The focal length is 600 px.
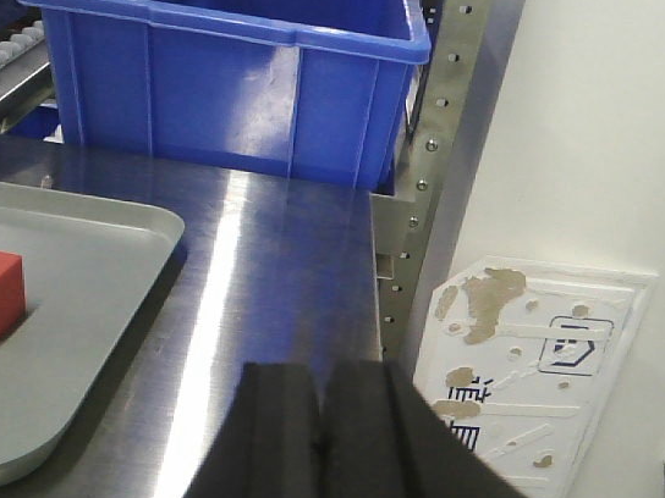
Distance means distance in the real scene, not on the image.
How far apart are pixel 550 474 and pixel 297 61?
31.76 inches

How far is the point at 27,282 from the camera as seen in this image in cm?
36.2

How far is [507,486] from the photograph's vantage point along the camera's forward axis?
7.9cm

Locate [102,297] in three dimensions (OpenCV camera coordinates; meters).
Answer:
(-0.138, 0.029, 0.359)

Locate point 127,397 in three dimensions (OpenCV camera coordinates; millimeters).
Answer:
(-100, 73, 296)

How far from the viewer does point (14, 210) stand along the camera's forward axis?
1.402ft

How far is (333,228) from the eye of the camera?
1.628 feet

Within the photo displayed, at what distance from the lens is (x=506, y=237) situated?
0.836m

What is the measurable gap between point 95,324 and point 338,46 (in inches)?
12.24

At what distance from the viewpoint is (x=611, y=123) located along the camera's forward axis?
770mm

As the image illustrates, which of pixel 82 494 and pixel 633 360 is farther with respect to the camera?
pixel 633 360

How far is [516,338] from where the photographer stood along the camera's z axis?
2.907ft

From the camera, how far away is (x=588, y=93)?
2.470 ft

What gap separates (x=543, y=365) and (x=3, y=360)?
779 mm

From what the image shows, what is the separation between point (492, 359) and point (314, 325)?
0.593 metres

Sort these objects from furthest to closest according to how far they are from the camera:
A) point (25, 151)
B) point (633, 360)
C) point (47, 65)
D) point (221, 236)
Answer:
point (633, 360) → point (47, 65) → point (25, 151) → point (221, 236)

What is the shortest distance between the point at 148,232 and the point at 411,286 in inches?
16.64

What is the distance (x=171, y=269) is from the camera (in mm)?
403

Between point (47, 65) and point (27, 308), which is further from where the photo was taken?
point (47, 65)

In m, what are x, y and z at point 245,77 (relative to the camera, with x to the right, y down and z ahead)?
(-0.079, -0.155, 0.541)

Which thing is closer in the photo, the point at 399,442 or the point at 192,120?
the point at 399,442

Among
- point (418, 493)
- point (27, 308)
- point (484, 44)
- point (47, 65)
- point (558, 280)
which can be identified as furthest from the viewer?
point (558, 280)

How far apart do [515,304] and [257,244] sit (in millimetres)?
523
